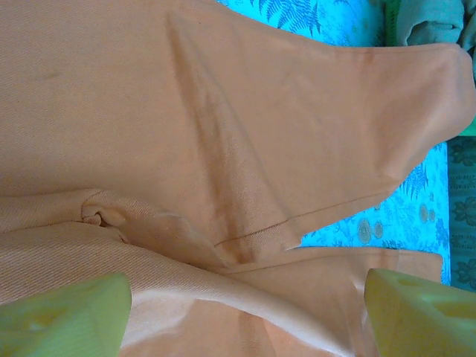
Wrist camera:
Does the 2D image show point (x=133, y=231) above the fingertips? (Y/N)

Y

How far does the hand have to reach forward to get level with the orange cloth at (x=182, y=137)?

180 mm

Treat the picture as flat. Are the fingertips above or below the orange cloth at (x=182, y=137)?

below

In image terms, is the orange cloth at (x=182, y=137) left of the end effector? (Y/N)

Y

